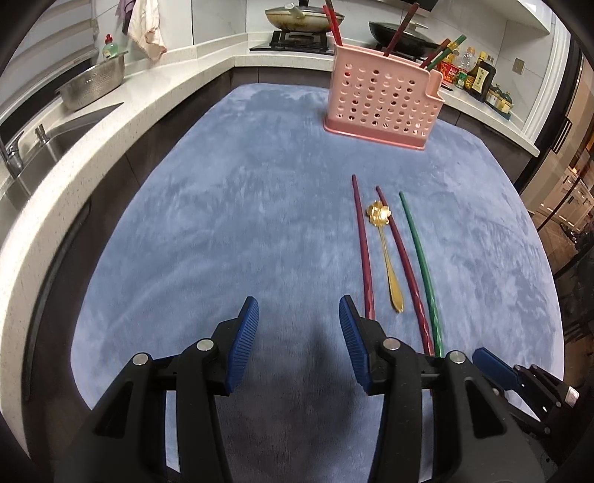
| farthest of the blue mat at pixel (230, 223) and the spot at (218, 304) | blue mat at pixel (230, 223) |
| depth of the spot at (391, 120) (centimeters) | 30 |
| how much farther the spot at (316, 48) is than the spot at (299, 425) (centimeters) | 51 |
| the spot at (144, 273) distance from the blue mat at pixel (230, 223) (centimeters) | 10 |
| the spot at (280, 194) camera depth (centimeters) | 25 |
